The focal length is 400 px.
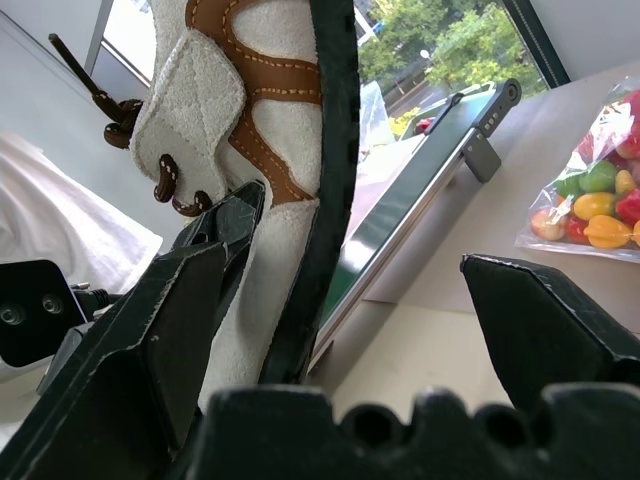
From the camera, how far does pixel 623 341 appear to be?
0.062 metres

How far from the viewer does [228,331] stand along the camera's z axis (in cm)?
11.5

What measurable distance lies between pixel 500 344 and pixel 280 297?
55 mm

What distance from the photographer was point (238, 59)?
0.109 meters

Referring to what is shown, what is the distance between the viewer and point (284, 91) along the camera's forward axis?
0.344ft

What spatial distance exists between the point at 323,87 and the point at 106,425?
8.5 cm

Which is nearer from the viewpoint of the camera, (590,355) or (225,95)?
(590,355)

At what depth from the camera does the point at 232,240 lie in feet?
0.452

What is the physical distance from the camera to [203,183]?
15.0 cm

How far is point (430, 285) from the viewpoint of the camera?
1.563ft

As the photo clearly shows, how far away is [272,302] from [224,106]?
0.059 m

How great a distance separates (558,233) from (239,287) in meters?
0.357

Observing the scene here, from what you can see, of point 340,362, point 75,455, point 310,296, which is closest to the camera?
point 75,455

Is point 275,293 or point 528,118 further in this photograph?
point 528,118

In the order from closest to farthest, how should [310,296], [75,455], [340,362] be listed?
[75,455]
[310,296]
[340,362]

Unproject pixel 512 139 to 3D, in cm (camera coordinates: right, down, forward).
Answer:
(28.0, -14.2, 55.6)

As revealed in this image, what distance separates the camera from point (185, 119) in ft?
0.419

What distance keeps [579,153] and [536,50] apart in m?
0.552

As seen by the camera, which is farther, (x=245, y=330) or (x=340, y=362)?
(x=340, y=362)

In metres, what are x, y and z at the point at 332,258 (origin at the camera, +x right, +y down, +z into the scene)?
(0.005, 0.005, 0.109)

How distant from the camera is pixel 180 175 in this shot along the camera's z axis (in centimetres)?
15.3

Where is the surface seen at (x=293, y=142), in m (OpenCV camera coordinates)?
(-0.006, -0.026, 0.107)

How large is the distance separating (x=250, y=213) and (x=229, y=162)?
0.060 feet
